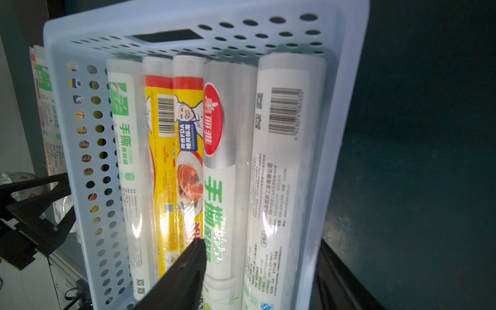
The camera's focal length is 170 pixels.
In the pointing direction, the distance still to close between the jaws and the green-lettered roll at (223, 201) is 5.2 centimeters.
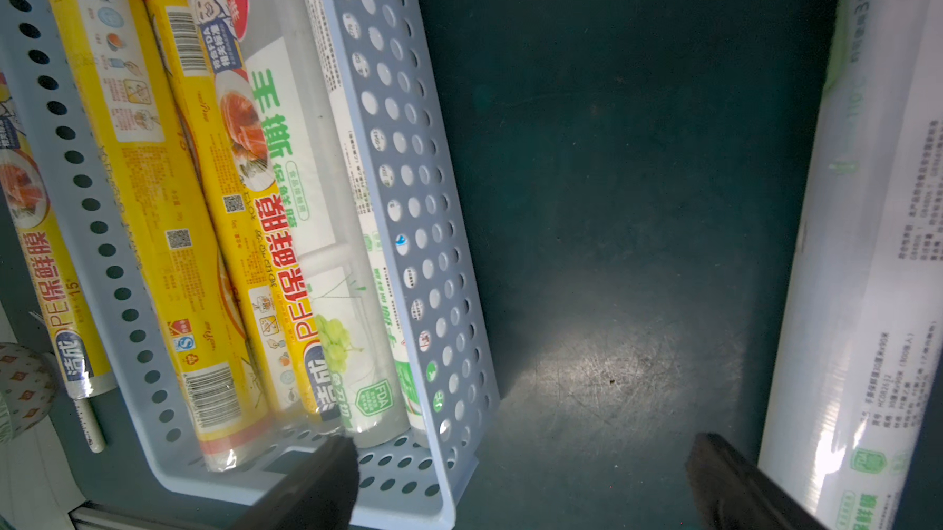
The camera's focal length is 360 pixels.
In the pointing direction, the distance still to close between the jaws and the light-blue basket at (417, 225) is 9.8 centimeters.
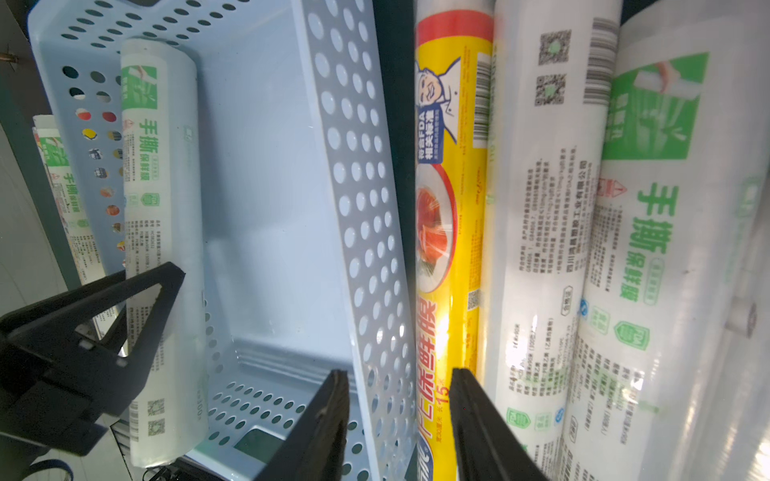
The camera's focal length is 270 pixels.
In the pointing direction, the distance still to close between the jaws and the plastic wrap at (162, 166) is 14.3 centimeters.
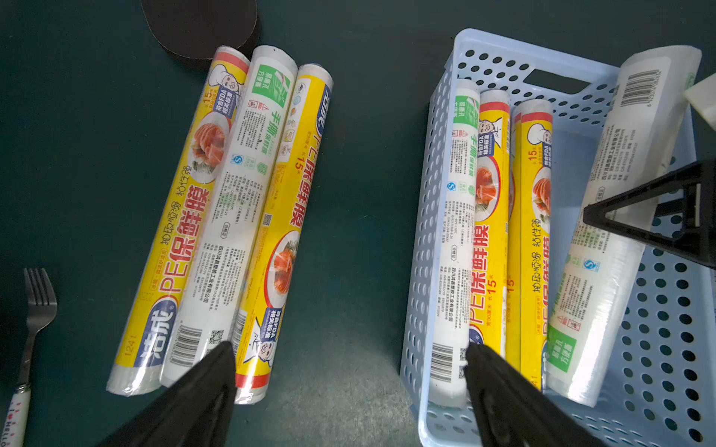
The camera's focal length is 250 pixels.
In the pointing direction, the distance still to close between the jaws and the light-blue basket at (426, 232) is 14.2 centimeters.
